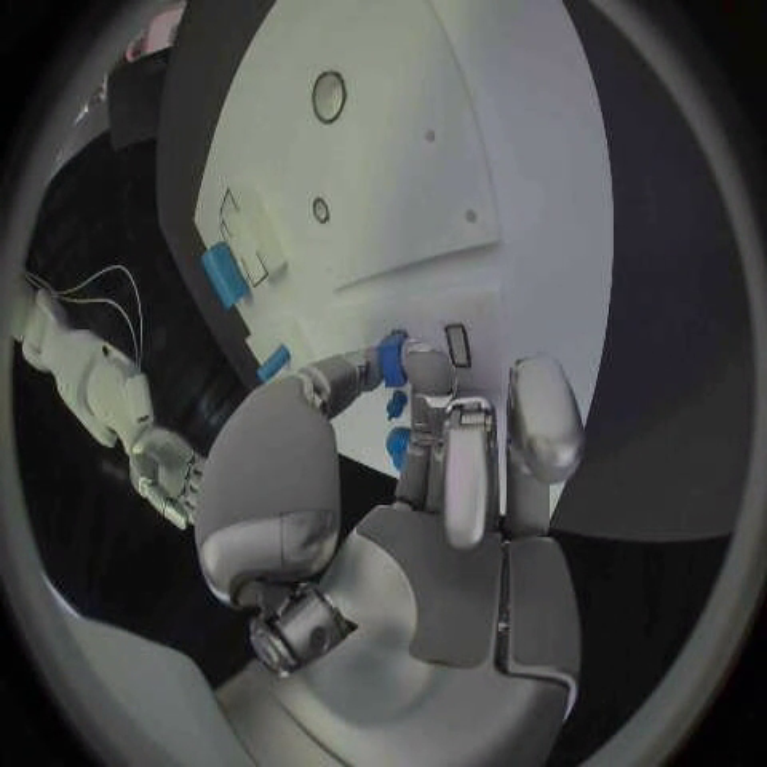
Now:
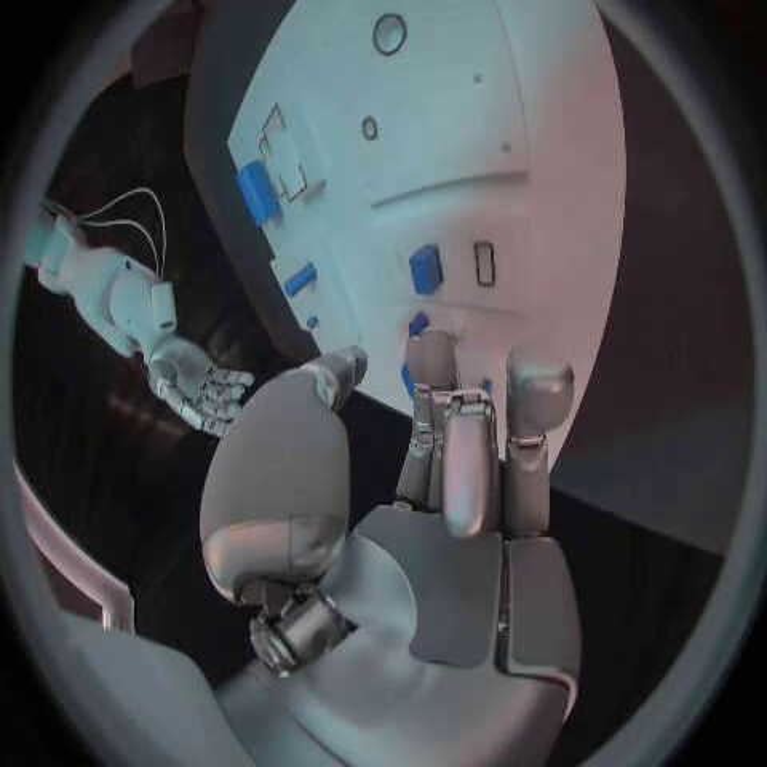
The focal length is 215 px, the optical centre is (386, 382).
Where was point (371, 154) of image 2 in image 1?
[326, 236]
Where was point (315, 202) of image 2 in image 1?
[281, 284]
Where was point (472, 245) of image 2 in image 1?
[443, 327]
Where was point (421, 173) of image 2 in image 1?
[380, 256]
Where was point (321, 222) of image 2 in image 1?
[289, 305]
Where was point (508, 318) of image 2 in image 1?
[489, 392]
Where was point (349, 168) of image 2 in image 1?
[308, 252]
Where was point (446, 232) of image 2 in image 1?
[415, 315]
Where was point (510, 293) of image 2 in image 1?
[489, 371]
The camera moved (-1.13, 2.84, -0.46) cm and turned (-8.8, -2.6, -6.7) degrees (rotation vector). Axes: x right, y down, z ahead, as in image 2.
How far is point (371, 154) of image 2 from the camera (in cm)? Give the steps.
In image 1: (326, 236)
Lens distortion: too large to triangulate
Depth ≈ 11.0 cm
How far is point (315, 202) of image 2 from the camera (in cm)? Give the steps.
In image 1: (281, 284)
Lens distortion: too large to triangulate
Depth ≈ 16.8 cm
